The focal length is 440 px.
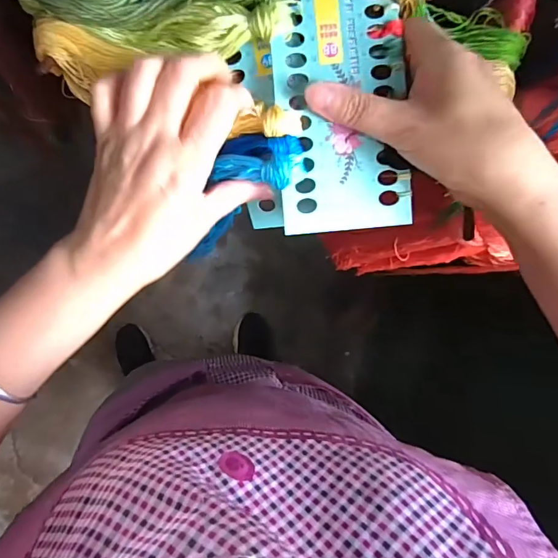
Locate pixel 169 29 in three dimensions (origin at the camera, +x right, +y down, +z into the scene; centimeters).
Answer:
(-7.2, -16.5, 26.8)

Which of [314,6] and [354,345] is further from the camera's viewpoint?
[354,345]

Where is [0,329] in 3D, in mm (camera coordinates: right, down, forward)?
(-166, 30, 244)

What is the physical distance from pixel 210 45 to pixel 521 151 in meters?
0.189

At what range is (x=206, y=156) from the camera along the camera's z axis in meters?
0.243

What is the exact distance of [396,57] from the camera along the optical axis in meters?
0.277

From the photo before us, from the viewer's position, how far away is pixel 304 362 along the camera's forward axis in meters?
1.396

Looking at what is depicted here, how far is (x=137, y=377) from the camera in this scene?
0.673 m

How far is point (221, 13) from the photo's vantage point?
0.263 meters

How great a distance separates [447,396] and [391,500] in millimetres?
762

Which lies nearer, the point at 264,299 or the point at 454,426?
the point at 454,426

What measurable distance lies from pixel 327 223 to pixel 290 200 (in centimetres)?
2.8

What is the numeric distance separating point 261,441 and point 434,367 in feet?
2.533

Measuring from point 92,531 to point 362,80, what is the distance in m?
0.280

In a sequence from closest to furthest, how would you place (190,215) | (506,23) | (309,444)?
(309,444) → (190,215) → (506,23)

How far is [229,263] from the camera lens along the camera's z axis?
1.332 m

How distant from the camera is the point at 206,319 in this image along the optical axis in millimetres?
1302

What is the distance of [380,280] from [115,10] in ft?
3.892

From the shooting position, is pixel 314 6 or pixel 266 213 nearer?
pixel 314 6

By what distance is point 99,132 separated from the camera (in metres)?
0.244

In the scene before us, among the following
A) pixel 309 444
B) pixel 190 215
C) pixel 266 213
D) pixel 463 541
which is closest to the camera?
pixel 463 541

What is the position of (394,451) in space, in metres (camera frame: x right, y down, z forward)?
(0.057, 0.087, 0.253)

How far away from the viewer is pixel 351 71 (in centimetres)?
27.6
